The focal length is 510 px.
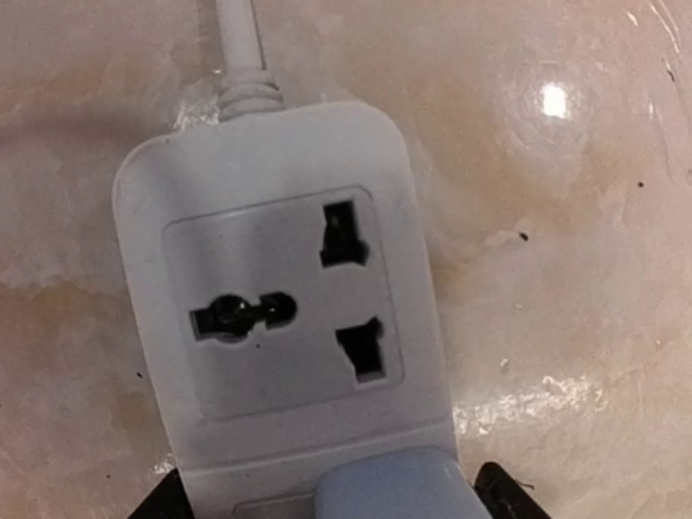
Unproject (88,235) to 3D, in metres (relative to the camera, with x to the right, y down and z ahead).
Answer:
(-0.057, -0.005, 0.104)

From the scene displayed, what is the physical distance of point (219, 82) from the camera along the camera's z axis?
0.104m

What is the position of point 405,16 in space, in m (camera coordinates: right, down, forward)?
(0.014, -0.056, 0.108)

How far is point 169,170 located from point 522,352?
0.090 metres

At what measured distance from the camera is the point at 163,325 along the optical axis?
0.235ft

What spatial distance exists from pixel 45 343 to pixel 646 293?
0.152 metres

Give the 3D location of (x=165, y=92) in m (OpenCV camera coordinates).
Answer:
(-0.040, -0.036, 0.103)

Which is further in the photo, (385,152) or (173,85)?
(173,85)

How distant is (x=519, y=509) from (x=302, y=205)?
6.2cm

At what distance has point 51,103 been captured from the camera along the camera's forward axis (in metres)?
0.100

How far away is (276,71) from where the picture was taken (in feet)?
0.346

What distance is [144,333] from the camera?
7.1 centimetres

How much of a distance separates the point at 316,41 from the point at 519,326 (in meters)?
0.081

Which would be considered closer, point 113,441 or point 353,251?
point 353,251

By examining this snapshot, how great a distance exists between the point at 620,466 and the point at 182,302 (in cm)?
12.7

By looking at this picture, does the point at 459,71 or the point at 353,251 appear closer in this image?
the point at 353,251

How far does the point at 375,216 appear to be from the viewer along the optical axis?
0.074m

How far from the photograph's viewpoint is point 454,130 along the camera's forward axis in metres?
0.111

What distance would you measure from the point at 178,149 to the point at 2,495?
11.0 cm

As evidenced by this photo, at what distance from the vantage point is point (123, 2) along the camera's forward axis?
10.0 centimetres

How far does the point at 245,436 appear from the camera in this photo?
2.94 inches
